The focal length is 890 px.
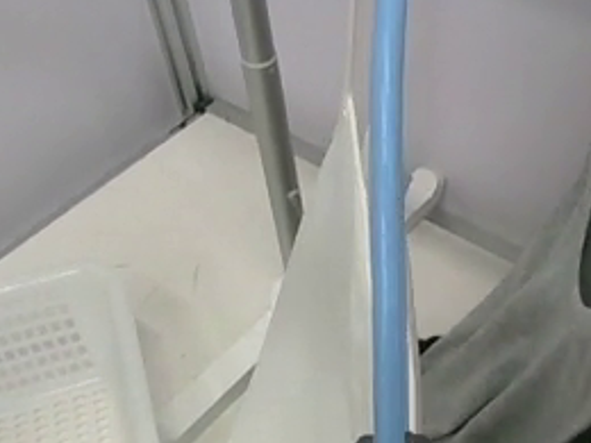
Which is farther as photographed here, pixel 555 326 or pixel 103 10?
pixel 103 10

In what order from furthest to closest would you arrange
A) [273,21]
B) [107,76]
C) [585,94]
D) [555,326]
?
[107,76], [273,21], [585,94], [555,326]

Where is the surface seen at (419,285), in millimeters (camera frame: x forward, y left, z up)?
(779, -110, -56)

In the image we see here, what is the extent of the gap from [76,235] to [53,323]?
0.628 ft

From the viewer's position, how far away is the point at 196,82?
3.397 feet

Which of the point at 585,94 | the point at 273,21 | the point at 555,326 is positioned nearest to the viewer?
the point at 555,326

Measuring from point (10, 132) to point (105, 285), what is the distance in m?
0.287

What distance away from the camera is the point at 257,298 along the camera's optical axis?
0.791 m

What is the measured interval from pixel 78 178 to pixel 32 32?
162 millimetres

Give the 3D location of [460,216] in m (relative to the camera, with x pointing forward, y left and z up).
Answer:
(0.832, -0.155, 0.004)

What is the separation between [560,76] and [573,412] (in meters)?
0.351

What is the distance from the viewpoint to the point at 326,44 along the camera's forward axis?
0.846m

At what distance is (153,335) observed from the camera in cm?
77.6

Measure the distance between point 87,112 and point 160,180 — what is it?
0.108 m

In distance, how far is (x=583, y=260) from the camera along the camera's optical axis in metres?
0.477

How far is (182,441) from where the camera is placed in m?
0.678

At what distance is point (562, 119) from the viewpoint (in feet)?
2.270

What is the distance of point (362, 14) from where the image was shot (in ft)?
2.578

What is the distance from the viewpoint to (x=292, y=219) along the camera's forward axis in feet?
2.226

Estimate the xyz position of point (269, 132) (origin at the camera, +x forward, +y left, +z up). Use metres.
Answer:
(0.624, 0.016, 0.058)

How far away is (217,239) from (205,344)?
0.421 feet

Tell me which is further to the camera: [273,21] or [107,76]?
[107,76]
